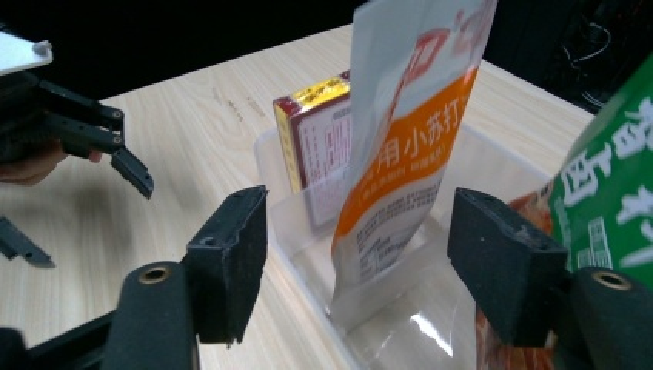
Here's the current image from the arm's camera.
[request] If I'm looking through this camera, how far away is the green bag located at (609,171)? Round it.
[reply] 5 inches.
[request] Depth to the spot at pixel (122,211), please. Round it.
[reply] 13 inches.
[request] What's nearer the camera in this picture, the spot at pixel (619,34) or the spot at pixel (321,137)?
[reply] The spot at pixel (321,137).
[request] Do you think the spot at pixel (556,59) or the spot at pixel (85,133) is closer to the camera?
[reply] The spot at pixel (85,133).
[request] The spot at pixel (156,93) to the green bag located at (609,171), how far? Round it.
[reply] 20 inches.
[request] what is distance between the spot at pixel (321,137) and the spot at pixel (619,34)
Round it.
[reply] 70 inches.
